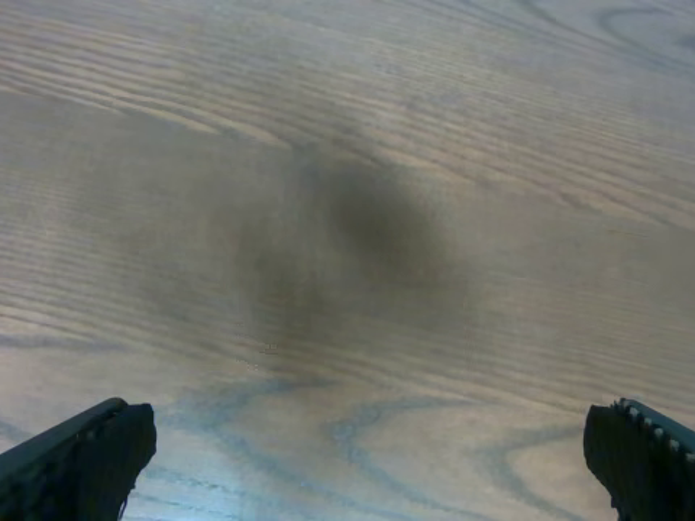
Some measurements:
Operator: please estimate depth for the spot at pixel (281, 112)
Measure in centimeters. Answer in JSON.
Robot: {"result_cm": 41.0}
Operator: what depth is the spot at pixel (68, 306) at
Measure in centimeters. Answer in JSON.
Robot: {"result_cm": 33.5}
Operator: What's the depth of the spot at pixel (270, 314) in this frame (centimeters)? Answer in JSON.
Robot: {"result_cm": 34.8}
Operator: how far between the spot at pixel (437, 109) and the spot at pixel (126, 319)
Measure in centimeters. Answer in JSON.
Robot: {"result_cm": 31.3}
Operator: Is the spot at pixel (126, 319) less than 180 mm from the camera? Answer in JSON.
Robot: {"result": false}
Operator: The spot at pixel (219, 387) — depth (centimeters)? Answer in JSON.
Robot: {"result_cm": 32.7}
